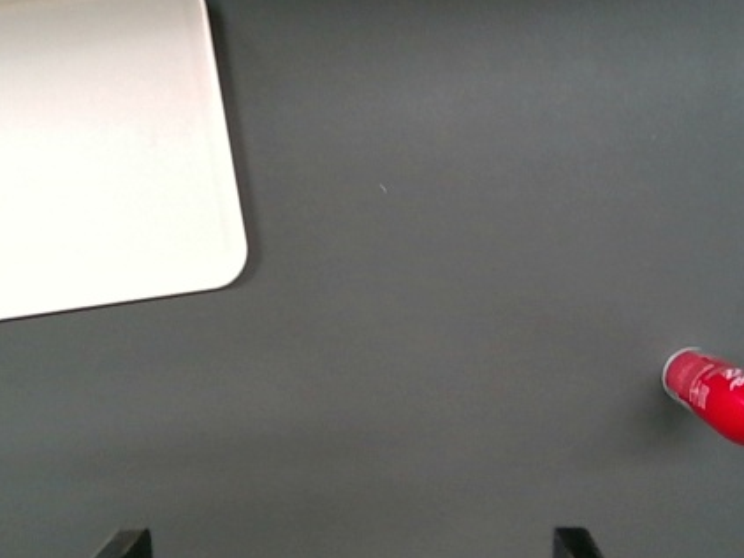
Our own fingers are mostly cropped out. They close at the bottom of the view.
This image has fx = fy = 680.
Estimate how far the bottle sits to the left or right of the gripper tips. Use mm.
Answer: 253 millimeters to the right.
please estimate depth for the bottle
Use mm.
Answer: 467 millimeters.
